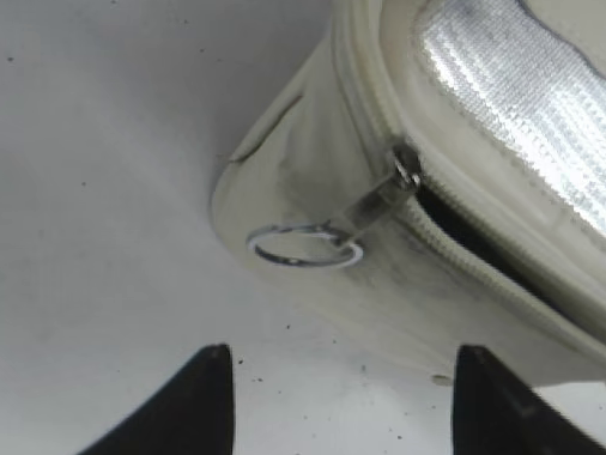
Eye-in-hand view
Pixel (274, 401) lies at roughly 24 cm from the camera.
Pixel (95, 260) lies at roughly 23 cm from the camera.
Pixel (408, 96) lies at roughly 13 cm from the camera.
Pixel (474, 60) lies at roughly 14 cm from the camera.
